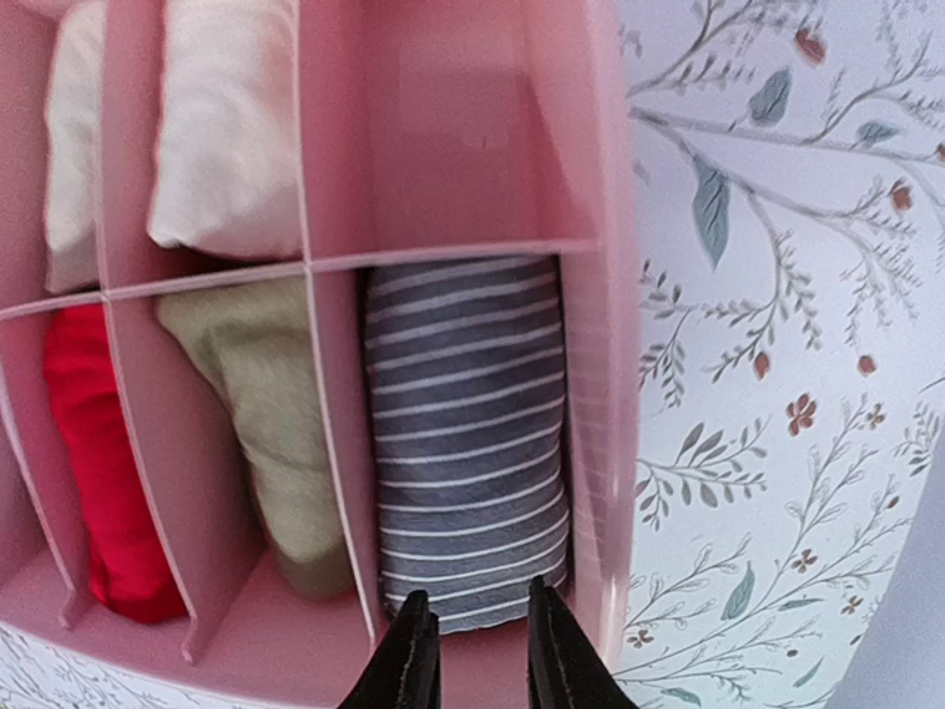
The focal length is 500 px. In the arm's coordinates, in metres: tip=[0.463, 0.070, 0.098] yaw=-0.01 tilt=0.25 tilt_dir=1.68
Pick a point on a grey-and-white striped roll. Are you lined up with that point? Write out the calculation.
Grey-and-white striped roll: at (470, 429)
Spot straight below the gripper: (484, 537)
Gap right in the picture ~ -0.003 m
Gap up in the picture ~ 0.028 m
Picture right, in the arm's axes = (cos(yaw), sin(yaw)) = (cos(-0.01), sin(-0.01)) = (1.000, -0.010)
Picture up, in the arm's axes = (-sin(yaw), cos(yaw)) = (0.010, 1.000)
Move = gap right * picture right + gap up * picture up = -0.003 * (1.000, -0.010) + 0.028 * (0.010, 1.000) = (-0.003, 0.028) m
New position = tip + move = (0.463, 0.070) + (-0.003, 0.028) = (0.460, 0.098) m
Distance to move = sqrt((-0.003)**2 + 0.028**2) = 0.028 m
Lined up (within 0.02 m)? 0.028 >= 0.02, so no
